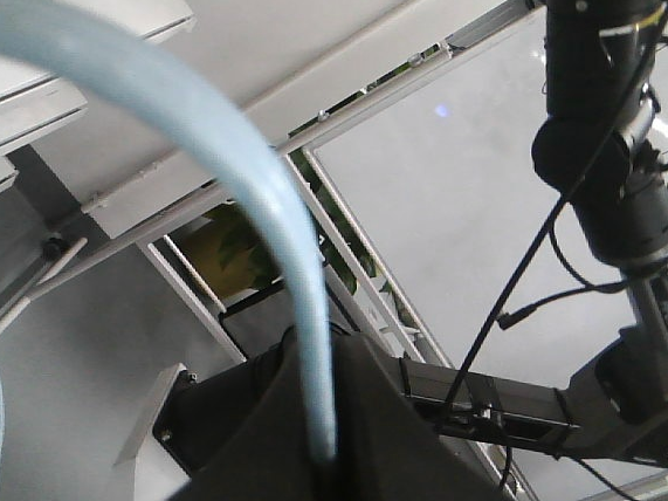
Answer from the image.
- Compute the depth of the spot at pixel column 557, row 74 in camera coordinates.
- Approximately 35.0cm
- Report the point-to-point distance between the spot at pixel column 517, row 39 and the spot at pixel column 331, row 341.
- Approximately 103.1cm
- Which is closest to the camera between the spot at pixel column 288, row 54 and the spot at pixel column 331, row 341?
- The spot at pixel column 331, row 341
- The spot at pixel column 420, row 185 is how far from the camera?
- Approximately 113.4cm
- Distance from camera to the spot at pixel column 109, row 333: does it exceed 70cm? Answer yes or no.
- Yes
